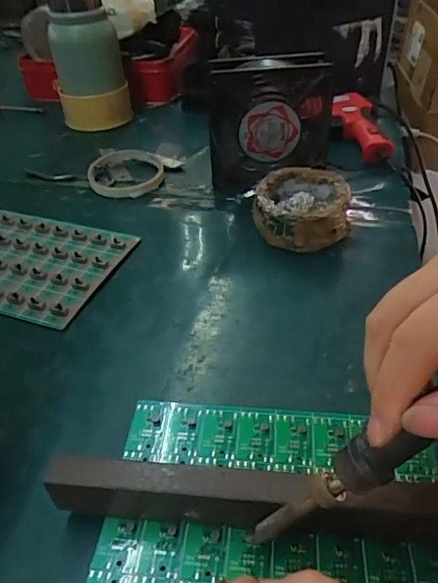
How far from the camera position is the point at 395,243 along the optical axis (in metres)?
0.405

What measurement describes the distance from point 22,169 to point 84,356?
316 millimetres

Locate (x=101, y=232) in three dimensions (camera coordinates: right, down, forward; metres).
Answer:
(-0.111, -0.056, 0.435)

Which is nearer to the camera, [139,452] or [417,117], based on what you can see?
[139,452]

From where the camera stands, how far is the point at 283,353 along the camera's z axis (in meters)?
0.323

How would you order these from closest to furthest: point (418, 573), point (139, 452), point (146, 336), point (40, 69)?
1. point (418, 573)
2. point (139, 452)
3. point (146, 336)
4. point (40, 69)

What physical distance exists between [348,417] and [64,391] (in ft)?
0.597

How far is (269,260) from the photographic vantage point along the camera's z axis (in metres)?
0.404

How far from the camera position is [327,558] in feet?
0.700

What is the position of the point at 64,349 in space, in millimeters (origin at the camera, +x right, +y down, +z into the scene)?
(-111, 42, 330)

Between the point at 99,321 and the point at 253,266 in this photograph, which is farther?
the point at 253,266

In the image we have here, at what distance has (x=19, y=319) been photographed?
0.356 m

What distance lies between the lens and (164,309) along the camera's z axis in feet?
1.189

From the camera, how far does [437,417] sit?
148 mm

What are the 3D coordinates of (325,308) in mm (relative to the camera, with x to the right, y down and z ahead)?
(82, 13, 352)

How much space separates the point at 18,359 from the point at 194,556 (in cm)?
18.7

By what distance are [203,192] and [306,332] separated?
0.224 meters

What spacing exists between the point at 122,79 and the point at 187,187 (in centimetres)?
24.6

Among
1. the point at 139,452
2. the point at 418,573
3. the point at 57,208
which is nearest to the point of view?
the point at 418,573

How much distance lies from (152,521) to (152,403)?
6.9 centimetres

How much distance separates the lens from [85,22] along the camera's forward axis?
21.88 inches

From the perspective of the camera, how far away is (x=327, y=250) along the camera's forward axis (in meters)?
0.402

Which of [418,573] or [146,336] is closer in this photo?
[418,573]
